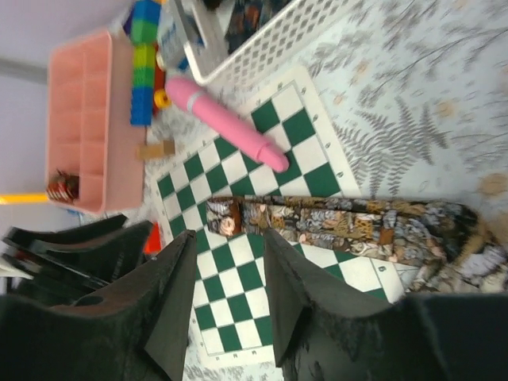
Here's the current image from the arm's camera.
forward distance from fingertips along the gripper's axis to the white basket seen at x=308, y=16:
29.5cm.
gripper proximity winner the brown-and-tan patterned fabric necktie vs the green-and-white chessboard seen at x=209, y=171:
The brown-and-tan patterned fabric necktie.
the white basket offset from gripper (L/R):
Right 8.2cm.
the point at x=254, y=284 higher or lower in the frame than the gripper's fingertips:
Lower.
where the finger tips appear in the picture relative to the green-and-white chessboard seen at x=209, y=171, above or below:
Below.
